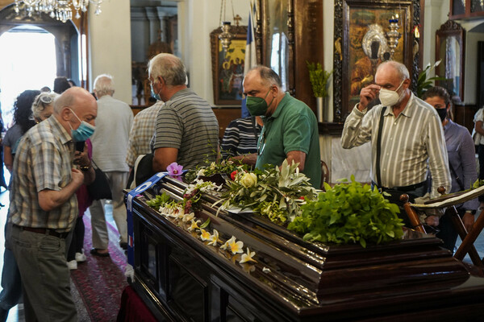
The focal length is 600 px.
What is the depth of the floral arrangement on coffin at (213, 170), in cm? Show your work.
Edges: (187, 183), (244, 163)
Physical span: about 30.8 cm
Apparent span = sqrt((244 - 187)^2 + (183 - 163)^2) = 60 px
Depth = focal length * physical span / apparent span = 600 * 30.8 / 60 = 308.0 cm
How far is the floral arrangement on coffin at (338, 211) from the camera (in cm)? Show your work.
Edges: (289, 222), (403, 235)
Physical span: about 32.2 cm
Apparent span = sqrt((403 - 289)^2 + (235 - 222)^2) = 115 px
Depth = focal length * physical span / apparent span = 600 * 32.2 / 115 = 168.0 cm
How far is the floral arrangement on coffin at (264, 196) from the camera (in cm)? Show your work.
Edges: (223, 193), (318, 193)
Physical span: about 34.7 cm
Apparent span = 318 - 223 = 95 px
Depth = focal length * physical span / apparent span = 600 * 34.7 / 95 = 219.2 cm
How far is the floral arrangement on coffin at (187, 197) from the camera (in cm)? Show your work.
Edges: (156, 210), (221, 186)
Physical span: about 32.0 cm
Apparent span = sqrt((221 - 156)^2 + (210 - 186)^2) = 69 px
Depth = focal length * physical span / apparent span = 600 * 32.0 / 69 = 278.3 cm
